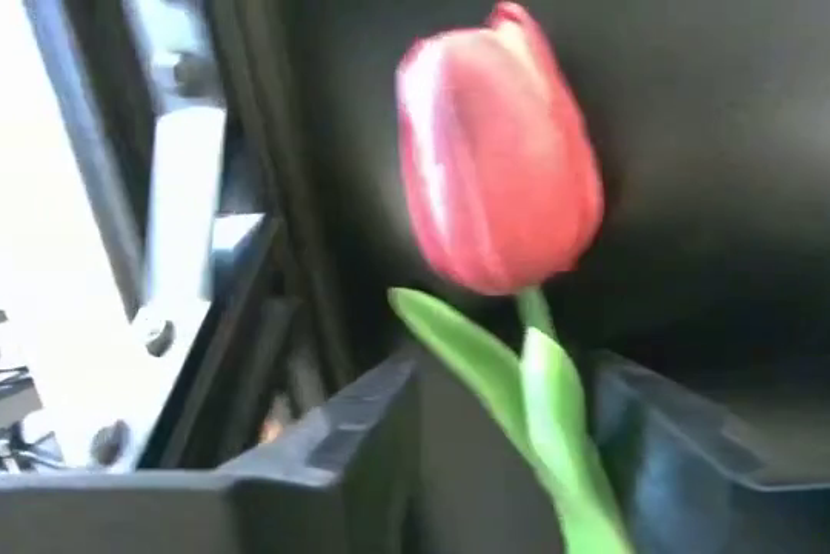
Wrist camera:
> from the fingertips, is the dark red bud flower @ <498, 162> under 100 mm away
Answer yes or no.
Yes
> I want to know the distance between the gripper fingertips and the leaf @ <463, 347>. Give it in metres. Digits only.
0.01
